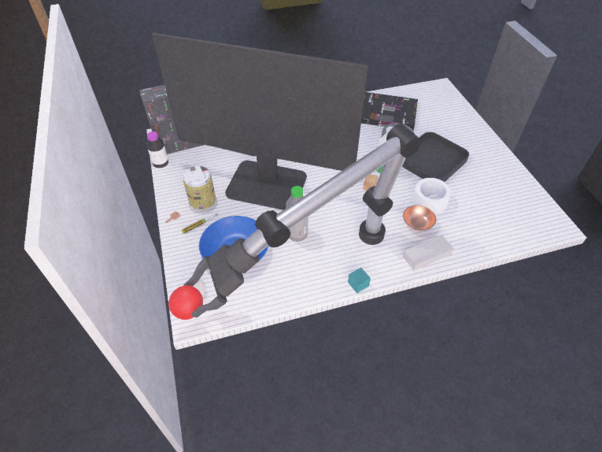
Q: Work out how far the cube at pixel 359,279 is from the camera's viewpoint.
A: 1.16 meters.
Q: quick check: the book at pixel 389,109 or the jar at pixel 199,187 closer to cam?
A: The jar.
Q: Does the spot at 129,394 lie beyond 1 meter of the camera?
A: Yes.
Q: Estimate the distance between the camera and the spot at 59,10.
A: 1.24 meters.
